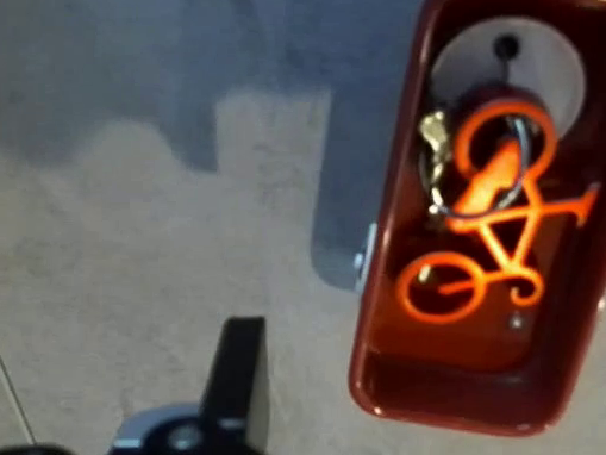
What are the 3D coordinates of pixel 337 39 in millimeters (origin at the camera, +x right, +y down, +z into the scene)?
(8, -43, 203)

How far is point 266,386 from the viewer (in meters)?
0.148

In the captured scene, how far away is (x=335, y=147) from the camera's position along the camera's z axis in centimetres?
21.4

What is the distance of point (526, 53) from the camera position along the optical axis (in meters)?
0.169

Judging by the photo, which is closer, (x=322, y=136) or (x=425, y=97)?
(x=425, y=97)

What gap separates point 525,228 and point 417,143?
29mm

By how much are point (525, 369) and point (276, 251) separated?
7.0cm

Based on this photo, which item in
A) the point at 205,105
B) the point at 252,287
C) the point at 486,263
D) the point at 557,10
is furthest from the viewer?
the point at 252,287

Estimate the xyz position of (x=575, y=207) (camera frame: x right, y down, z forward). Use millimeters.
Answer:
(56, -4, 177)

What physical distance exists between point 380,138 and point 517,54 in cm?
4.9

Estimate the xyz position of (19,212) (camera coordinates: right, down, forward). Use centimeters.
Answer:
(-7.4, -0.4, 23.1)

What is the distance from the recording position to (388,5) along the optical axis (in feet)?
0.650

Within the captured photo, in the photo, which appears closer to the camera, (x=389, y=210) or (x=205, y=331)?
(x=389, y=210)

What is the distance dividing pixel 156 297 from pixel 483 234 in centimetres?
9.8

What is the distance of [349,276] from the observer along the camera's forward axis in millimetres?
230

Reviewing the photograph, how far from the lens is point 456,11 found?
162mm

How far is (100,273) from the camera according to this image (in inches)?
9.33

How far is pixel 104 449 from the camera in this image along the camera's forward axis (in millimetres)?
264

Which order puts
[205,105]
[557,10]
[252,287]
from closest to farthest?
[557,10] < [205,105] < [252,287]

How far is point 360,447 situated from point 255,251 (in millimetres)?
70

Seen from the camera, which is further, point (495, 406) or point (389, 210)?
point (495, 406)

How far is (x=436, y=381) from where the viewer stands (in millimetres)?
202

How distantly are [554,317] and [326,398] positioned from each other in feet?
0.258
